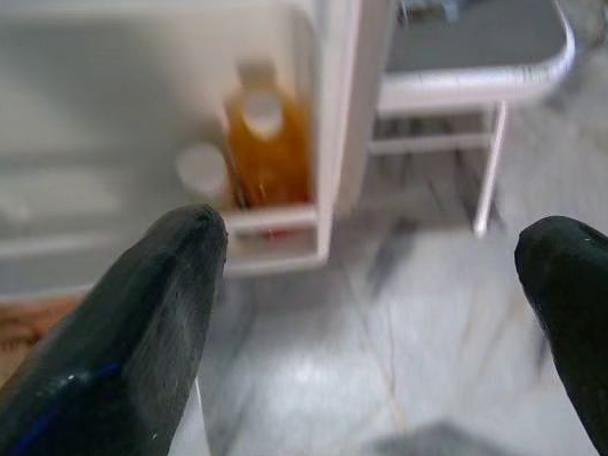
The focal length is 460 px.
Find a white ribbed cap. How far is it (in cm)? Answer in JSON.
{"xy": [263, 105], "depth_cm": 33.1}
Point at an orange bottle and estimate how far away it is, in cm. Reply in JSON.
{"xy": [268, 136], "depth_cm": 34.0}
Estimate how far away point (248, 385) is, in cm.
72.1
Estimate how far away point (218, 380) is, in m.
0.72
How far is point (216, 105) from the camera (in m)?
0.36
